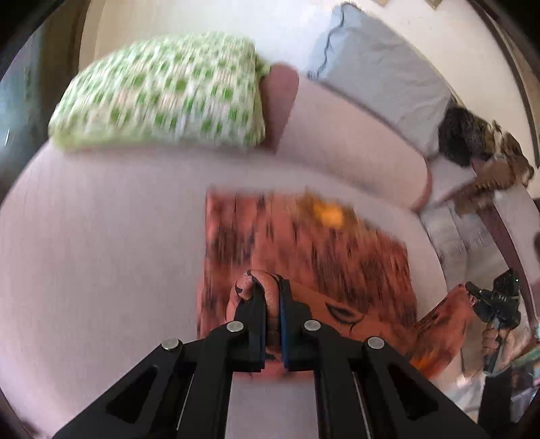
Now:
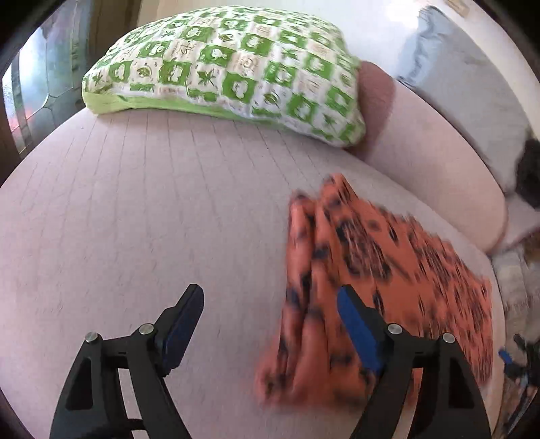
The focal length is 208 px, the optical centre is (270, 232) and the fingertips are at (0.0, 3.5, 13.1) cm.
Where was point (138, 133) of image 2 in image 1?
[99, 165]
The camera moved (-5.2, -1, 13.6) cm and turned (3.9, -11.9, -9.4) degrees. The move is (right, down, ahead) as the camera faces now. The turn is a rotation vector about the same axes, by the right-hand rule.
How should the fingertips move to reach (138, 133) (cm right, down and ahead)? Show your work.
Same point in image 1: (99, 165)
Lens distortion: too large to triangulate
Depth: about 21.2 cm
Right of the camera: about -17.5 cm
Down from the camera: about -13.2 cm
From the fingertips = (right, down, depth) - fingertips = (-17.5, -13.2, 21.2) - (0.0, 3.5, 13.1) = (-17.5, -16.7, 8.1) cm
Between the fingers? no
